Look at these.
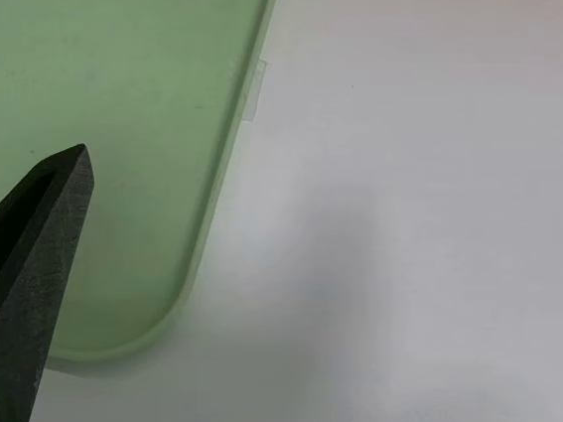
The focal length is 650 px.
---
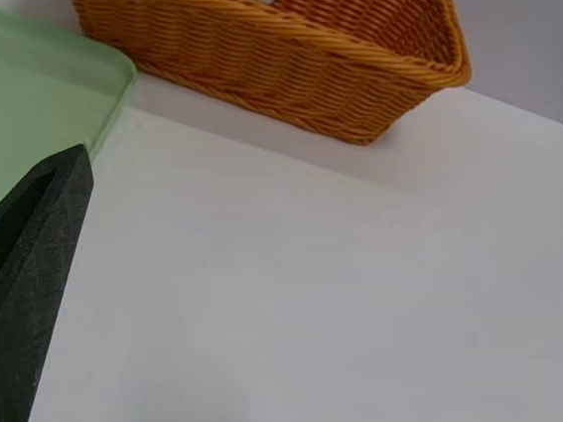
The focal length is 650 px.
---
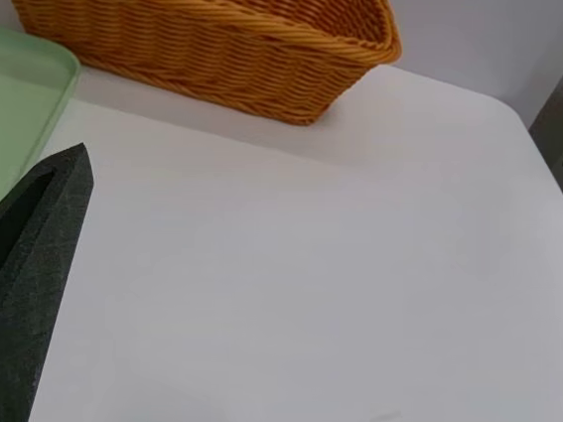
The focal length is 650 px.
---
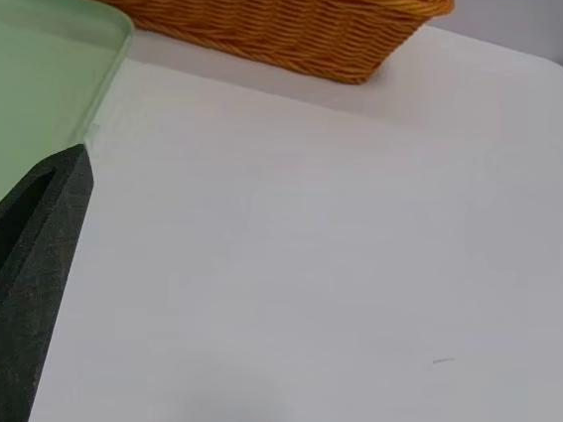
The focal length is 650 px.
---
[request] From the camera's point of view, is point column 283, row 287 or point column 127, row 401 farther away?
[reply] point column 283, row 287
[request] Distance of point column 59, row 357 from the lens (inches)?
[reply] 10.1
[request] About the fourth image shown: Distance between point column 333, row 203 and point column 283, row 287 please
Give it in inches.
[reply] 3.2
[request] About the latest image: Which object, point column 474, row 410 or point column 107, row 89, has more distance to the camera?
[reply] point column 107, row 89
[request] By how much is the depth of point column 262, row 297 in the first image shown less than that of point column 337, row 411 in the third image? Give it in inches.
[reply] 2.8
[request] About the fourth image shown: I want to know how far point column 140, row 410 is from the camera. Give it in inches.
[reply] 9.8
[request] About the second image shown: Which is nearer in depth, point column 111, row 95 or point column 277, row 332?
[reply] point column 277, row 332
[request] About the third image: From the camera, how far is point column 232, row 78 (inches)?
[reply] 18.2
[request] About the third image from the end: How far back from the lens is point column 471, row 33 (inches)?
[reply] 23.2
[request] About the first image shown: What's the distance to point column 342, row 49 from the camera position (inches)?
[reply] 11.2
